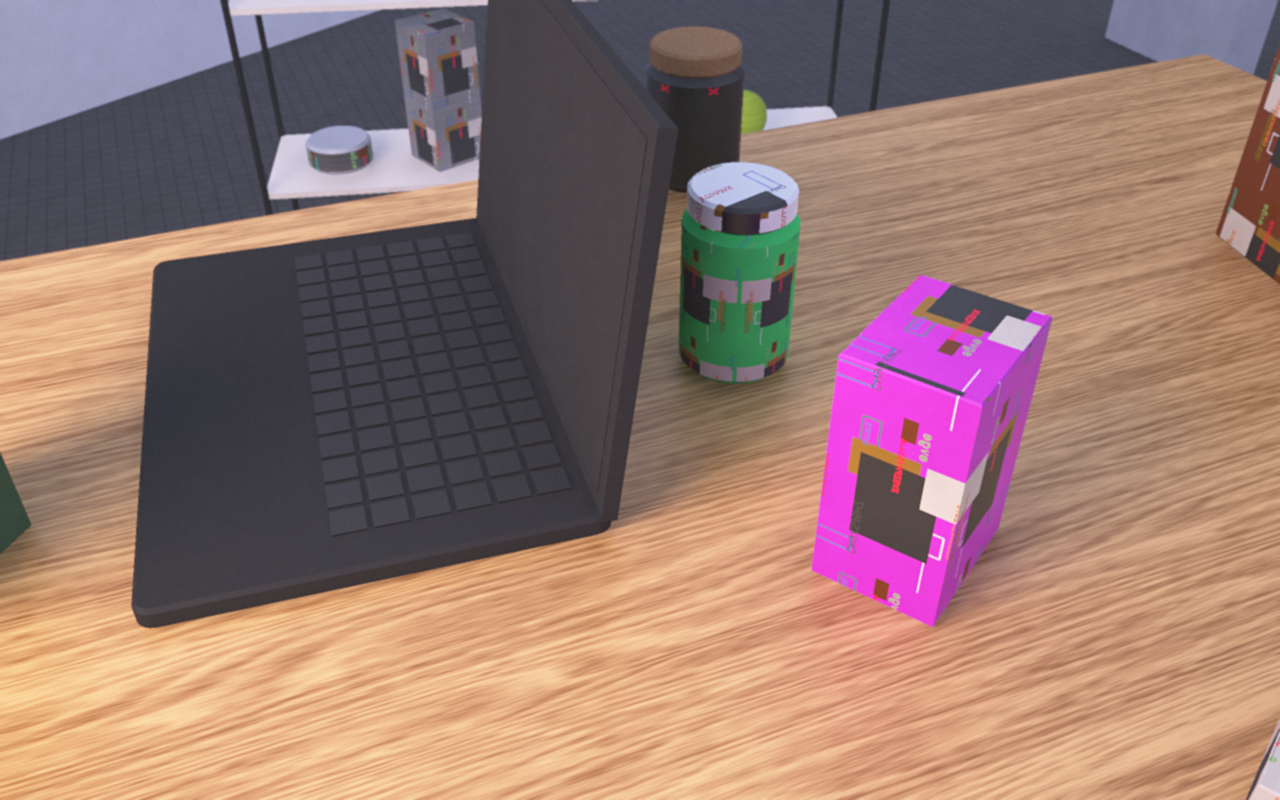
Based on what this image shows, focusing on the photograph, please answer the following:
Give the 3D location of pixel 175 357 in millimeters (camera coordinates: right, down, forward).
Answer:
(-255, -23, 627)

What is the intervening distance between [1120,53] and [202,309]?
317.3cm

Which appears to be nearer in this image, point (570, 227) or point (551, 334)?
point (570, 227)

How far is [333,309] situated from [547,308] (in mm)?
152

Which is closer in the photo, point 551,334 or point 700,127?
point 551,334

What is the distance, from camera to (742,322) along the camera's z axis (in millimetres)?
597

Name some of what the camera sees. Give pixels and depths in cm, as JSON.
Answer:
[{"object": "jar", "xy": [698, 96], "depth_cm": 76.5}]

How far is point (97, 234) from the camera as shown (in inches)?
93.25

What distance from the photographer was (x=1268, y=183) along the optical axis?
2.336 ft

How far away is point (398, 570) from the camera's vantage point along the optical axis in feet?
1.656

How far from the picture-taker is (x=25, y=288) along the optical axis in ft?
2.324

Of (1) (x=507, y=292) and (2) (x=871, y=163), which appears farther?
(2) (x=871, y=163)

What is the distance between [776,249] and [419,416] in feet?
0.657

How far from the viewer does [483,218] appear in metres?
0.735

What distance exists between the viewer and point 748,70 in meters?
3.124

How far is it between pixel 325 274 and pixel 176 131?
2365mm

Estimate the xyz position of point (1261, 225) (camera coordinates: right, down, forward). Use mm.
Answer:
(394, -111, 722)

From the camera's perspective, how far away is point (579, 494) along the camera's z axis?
0.536 meters
